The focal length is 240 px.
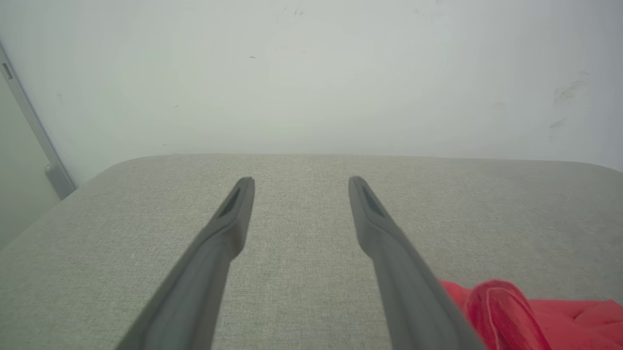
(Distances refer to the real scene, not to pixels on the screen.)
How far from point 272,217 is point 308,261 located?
8.2 cm

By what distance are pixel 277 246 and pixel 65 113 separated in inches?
30.24

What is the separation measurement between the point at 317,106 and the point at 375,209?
1.841ft

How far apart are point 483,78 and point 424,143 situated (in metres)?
0.208

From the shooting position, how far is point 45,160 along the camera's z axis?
2.225ft

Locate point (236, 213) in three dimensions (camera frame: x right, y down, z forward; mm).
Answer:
(-25, 16, 80)

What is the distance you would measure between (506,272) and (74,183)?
3.600 ft

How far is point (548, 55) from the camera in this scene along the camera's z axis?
554mm

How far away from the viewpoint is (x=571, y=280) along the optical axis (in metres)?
0.236

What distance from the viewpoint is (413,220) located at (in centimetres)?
30.9

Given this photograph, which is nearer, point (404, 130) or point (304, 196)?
point (304, 196)

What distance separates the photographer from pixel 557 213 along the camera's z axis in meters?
0.323

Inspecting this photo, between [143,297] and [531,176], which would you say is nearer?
[143,297]

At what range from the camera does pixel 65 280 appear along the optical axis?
23.2 cm

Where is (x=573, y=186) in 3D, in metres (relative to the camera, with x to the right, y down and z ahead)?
(0.448, 0.034, 0.385)

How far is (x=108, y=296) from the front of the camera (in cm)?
21.9

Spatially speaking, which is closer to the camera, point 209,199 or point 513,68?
point 209,199

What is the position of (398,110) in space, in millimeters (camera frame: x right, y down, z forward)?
(232, -149, 626)

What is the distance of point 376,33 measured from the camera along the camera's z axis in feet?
1.753

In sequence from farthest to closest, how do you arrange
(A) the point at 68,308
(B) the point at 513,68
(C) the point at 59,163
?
1. (C) the point at 59,163
2. (B) the point at 513,68
3. (A) the point at 68,308

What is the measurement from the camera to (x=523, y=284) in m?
0.233

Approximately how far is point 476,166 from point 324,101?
36.4 centimetres

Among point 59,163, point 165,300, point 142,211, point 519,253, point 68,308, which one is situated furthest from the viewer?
point 59,163
